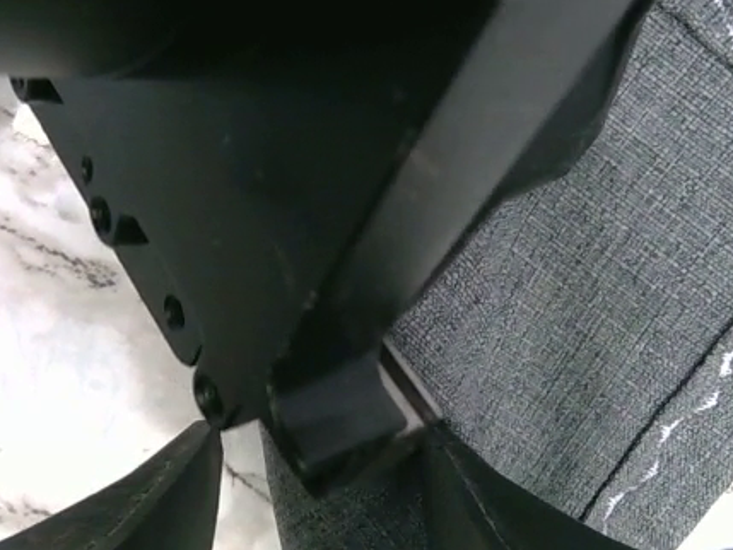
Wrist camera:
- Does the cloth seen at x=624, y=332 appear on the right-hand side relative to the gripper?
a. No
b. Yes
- b
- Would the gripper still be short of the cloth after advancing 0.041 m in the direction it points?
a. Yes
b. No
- b
